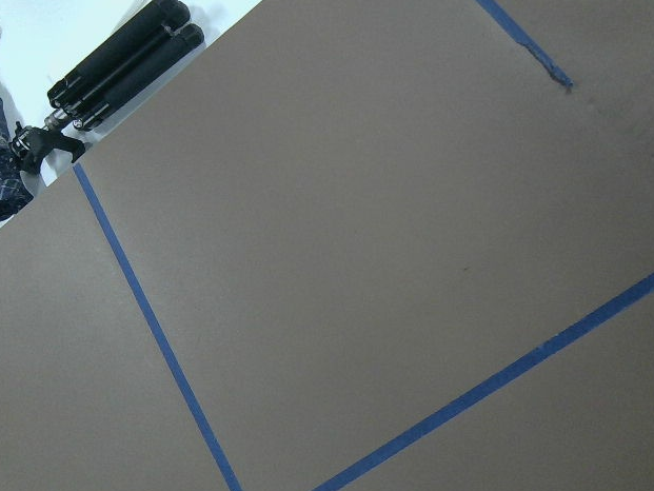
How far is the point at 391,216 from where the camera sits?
403 millimetres

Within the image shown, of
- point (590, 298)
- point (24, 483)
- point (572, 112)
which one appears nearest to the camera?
point (590, 298)

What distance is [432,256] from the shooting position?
0.388m

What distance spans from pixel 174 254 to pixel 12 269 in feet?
0.662

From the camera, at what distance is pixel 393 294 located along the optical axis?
1.289 feet

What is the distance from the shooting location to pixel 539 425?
0.346 meters

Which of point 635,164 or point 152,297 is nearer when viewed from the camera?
point 635,164

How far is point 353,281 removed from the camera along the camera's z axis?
40.5cm

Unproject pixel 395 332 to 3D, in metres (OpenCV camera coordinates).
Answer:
(0.054, 0.069, 0.388)

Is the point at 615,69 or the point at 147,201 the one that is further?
the point at 147,201

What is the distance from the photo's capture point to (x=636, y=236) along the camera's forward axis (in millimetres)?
345

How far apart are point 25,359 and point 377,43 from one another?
463 millimetres

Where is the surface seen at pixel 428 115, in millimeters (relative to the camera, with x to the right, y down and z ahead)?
(84, -108, 406)

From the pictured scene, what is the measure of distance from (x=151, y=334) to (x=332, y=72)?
0.960 feet

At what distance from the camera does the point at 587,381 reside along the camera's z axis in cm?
34.1

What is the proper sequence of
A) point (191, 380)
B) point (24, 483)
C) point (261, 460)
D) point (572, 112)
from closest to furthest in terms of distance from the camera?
1. point (572, 112)
2. point (261, 460)
3. point (191, 380)
4. point (24, 483)

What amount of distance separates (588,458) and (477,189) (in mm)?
207

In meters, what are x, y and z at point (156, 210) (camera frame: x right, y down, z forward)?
(-0.166, -0.034, 0.477)

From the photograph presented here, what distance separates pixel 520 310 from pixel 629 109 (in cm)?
16.8

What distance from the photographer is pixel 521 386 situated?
354mm

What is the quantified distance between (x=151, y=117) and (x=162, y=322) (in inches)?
8.14

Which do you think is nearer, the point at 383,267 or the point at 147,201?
the point at 383,267

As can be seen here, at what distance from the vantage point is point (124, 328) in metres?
0.468
